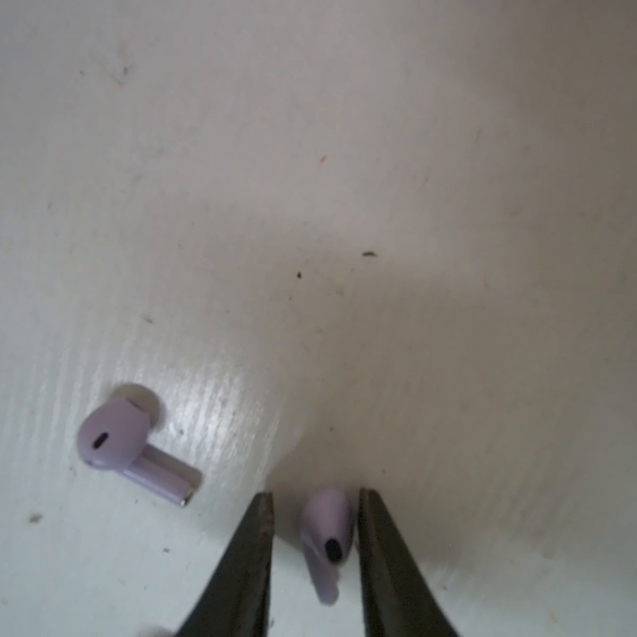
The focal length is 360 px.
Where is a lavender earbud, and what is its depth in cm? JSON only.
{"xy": [327, 521], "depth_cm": 8.9}
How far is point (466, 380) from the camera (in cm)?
9.1
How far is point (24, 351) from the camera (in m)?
0.092
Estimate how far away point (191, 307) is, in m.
0.089
